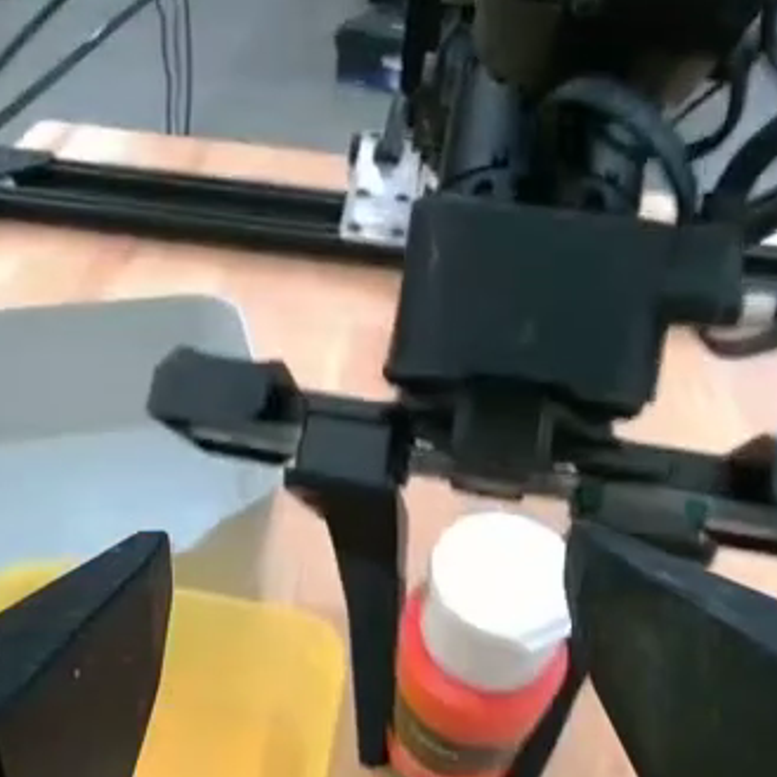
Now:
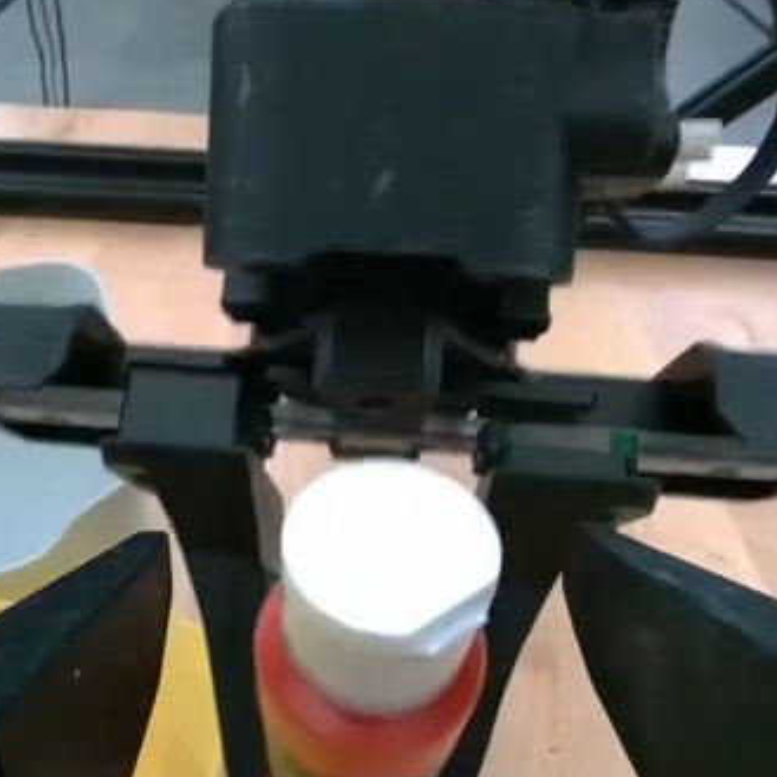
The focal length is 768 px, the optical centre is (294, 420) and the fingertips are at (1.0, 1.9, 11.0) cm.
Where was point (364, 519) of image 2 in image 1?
[495, 550]
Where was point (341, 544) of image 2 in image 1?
[475, 571]
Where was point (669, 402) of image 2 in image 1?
[736, 477]
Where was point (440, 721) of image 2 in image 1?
[530, 702]
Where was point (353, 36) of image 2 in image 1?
[515, 234]
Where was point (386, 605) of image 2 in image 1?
[500, 614]
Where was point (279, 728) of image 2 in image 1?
[409, 695]
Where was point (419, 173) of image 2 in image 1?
[550, 327]
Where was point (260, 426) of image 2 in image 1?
[400, 462]
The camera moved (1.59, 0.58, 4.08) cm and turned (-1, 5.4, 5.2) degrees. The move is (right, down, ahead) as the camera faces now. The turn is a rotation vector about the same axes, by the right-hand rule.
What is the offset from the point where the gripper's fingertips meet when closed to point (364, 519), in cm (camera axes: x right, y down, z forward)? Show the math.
In image 1: (495, 550)
Lens distortion: small
With the camera's turn undone = (495, 550) rotated by (1, -5.4, -5.2) degrees = (429, 519)
Parallax in x = 429 - 364 = 65 px
Pixels from centre = 429 - 294 = 135 px
Depth = (focal length * move right - pixels from centre * move ahead) / parallax = (768 * 1.59 - 135 * 4.08) / 65 = (1221.12 - 550.8) / 65 = 670.32 / 65 = 10.3 cm
Right of the camera = (x - centre x) * depth / focal length = (364 - 294) * 10.3 / 768 = 0.9 cm
Down from the camera = (y - centre y) * depth / focal length = (519 - 420) * 10.3 / 768 = 1.3 cm
From the fingertips = (right, down, depth) - fingertips = (0.9, 1.3, 10.3) - (1.0, 1.9, 11.0) = (-0.1, -0.6, -0.7) cm
Between the fingers? yes
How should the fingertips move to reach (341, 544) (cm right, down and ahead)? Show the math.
In image 1: (475, 571)
Lens distortion: small
With the camera's turn undone = (475, 571) rotated by (1, -5.4, -5.2) degrees = (412, 541)
Parallax in x = 412 - 341 = 71 px
Pixels from centre = 412 - 294 = 118 px
Depth = (focal length * move right - pixels from centre * move ahead) / parallax = (768 * 1.59 - 118 * 4.08) / 71 = (1221.12 - 481.44) / 71 = 739.68 / 71 = 10.4 cm
Right of the camera = (x - centre x) * depth / focal length = (341 - 294) * 10.4 / 768 = 0.6 cm
Down from the camera = (y - centre y) * depth / focal length = (544 - 420) * 10.4 / 768 = 1.7 cm
From the fingertips = (right, down, depth) - fingertips = (0.6, 1.7, 10.4) - (1.0, 1.9, 11.0) = (-0.4, -0.2, -0.6) cm
Between the fingers? yes
